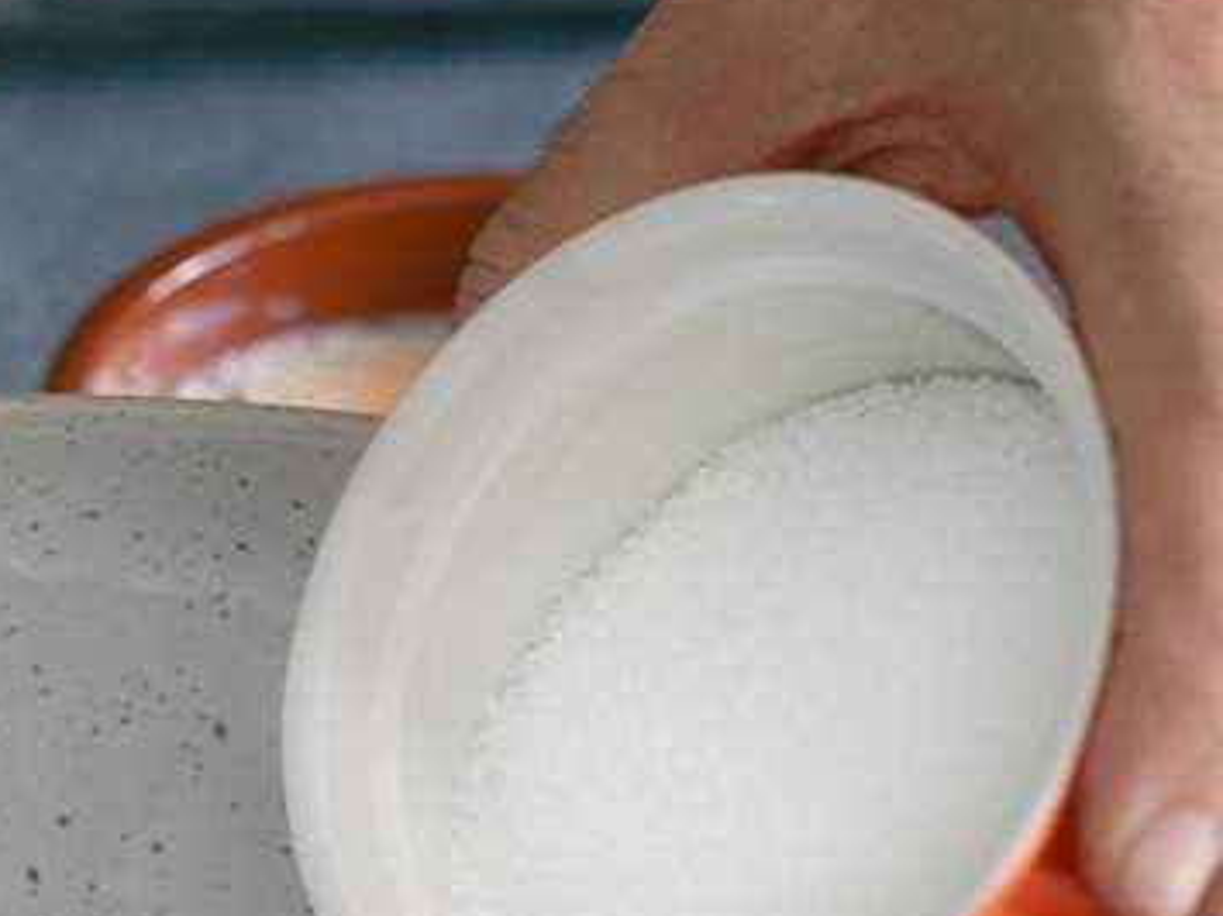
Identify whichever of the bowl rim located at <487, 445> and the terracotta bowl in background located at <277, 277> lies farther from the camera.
The terracotta bowl in background.

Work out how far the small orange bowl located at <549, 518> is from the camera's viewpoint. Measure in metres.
0.580 m.

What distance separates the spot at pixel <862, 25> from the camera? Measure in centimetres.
56.7 cm.

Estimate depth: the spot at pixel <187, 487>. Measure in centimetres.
62.9 cm.

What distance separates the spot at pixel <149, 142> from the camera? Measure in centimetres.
84.0 cm.

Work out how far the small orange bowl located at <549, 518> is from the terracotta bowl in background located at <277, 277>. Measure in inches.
4.4 in.

